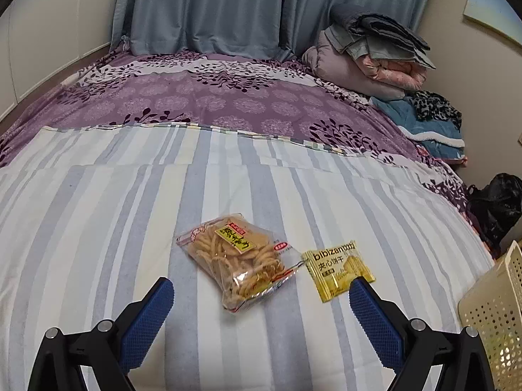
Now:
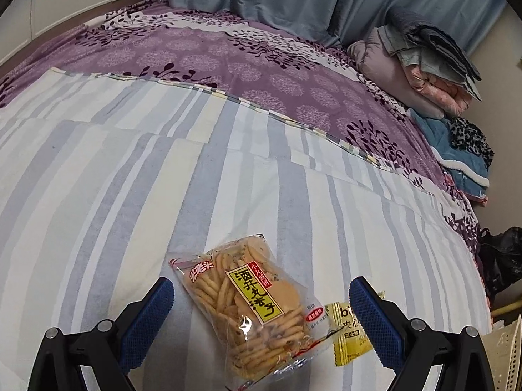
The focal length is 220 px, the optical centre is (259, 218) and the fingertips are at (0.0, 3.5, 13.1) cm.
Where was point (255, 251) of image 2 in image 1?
[233, 218]
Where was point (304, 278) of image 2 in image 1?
[276, 232]
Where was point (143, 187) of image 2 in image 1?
[149, 200]
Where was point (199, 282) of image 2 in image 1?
[197, 243]
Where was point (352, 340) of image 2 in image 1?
[330, 277]
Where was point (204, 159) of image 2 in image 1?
[191, 174]
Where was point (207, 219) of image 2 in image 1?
[199, 212]
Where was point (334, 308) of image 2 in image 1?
[307, 255]
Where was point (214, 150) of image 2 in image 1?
[197, 167]
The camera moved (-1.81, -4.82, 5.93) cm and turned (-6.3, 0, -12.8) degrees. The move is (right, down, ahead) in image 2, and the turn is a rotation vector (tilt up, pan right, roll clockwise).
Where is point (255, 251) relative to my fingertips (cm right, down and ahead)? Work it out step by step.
Same point in image 1: (233, 218)
Lens distortion: small
Corrected for the turn = (233, 218) rotated by (6.3, 0, 12.8) degrees = (236, 188)
Shift in y = 188 - 251 = -63 px
Pixels from centre = 188 - 218 = -30 px
Depth = (focal length * move down - pixels from centre * move ahead) / shift = (220 * (-4.82) - (-30) * 5.93) / (-63) = (-1060.4 - (-177.9)) / (-63) = -882.5 / (-63) = 14.0 cm
Right of the camera = (x - centre x) * depth / focal length = (255 - 259) * 14.0 / 220 = -0.3 cm
Down from the camera = (y - centre y) * depth / focal length = (251 - 218) * 14.0 / 220 = 2.1 cm
Offset = (right, down, depth) - fingertips = (-0.3, 2.1, 14.0) - (0.0, 3.5, 13.1) = (-0.3, -1.4, 0.9) cm
Between the fingers? maybe
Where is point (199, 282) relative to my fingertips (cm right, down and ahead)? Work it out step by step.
Same point in image 1: (197, 243)
Lens distortion: small
Corrected for the turn = (197, 243) rotated by (6.3, 0, 12.8) degrees = (196, 205)
Shift in y = 205 - 282 = -77 px
Pixels from centre = 205 - 218 = -13 px
Depth = (focal length * move down - pixels from centre * move ahead) / shift = (220 * (-4.82) - (-13) * 5.93) / (-77) = (-1060.4 - (-77.09)) / (-77) = -983.31 / (-77) = 12.8 cm
Right of the camera: about -3.7 cm
Down from the camera: about 4.0 cm
Offset = (right, down, depth) - fingertips = (-3.7, 4.0, 12.8) - (0.0, 3.5, 13.1) = (-3.7, 0.5, -0.3) cm
Between the fingers? maybe
